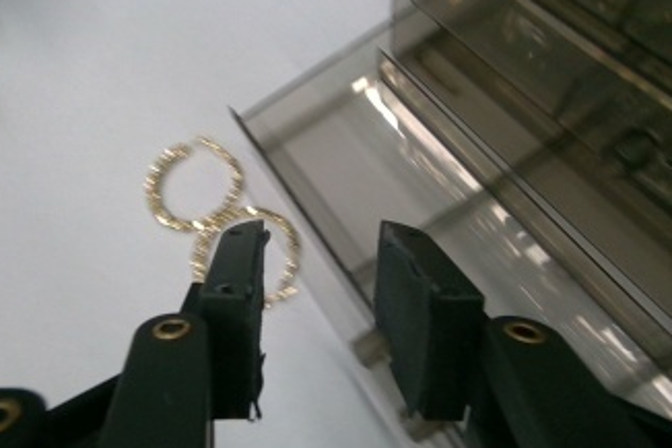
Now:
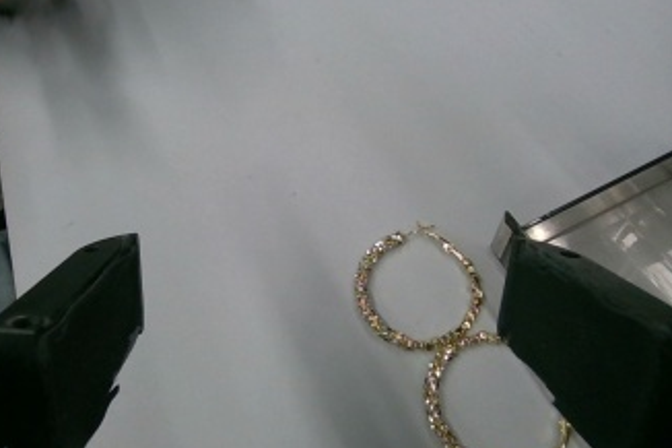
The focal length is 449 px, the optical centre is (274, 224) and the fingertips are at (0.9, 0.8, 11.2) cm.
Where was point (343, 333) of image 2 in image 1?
[139, 227]
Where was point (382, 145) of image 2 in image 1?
[175, 80]
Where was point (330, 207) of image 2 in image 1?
[133, 133]
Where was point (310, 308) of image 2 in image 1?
[115, 213]
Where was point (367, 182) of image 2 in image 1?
[162, 110]
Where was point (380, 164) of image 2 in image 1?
[173, 95]
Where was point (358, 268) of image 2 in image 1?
[152, 176]
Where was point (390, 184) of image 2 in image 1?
[179, 110]
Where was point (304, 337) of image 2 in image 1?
[110, 236]
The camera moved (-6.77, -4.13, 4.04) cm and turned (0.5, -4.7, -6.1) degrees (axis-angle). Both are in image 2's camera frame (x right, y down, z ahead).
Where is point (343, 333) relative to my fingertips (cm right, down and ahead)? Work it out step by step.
Same point in image 1: (139, 227)
Lens distortion: small
Corrected for the turn = (139, 227) rotated by (-0.5, 4.7, 6.1) degrees = (178, 219)
Disparity in x = 178 - 343 = -165 px
Pixels from centre = 178 - 274 = -96 px
Depth = (focal length * move right - pixels from centre * move ahead) / disparity = (449 * (-6.77) - (-96) * 4.04) / (-165) = (-3039.73 - (-387.84)) / (-165) = -2651.89 / (-165) = 16.1 cm
Right of the camera = (x - centre x) * depth / focal length = (343 - 274) * 16.1 / 449 = 2.5 cm
Down from the camera = (y - centre y) * depth / focal length = (333 - 224) * 16.1 / 449 = 3.9 cm
Offset = (right, down, depth) - fingertips = (2.5, 3.9, 16.1) - (0.9, 0.8, 11.2) = (1.6, 3.1, 4.9) cm
Between the fingers? no
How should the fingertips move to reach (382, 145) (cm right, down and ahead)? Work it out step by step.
Same point in image 1: (175, 80)
Lens distortion: small
Corrected for the turn = (175, 80) rotated by (-0.5, 4.7, 6.1) degrees = (228, 79)
Disparity in x = 228 - 382 = -154 px
Pixels from centre = 228 - 274 = -46 px
Depth = (focal length * move right - pixels from centre * move ahead) / disparity = (449 * (-6.77) - (-46) * 4.04) / (-154) = (-3039.73 - (-185.84)) / (-154) = -2853.89 / (-154) = 18.5 cm
Right of the camera = (x - centre x) * depth / focal length = (382 - 274) * 18.5 / 449 = 4.4 cm
Down from the camera = (y - centre y) * depth / focal length = (145 - 224) * 18.5 / 449 = -3.3 cm
Offset = (right, down, depth) - fingertips = (4.4, -3.3, 18.5) - (0.9, 0.8, 11.2) = (3.5, -4.1, 7.3) cm
Between the fingers? no
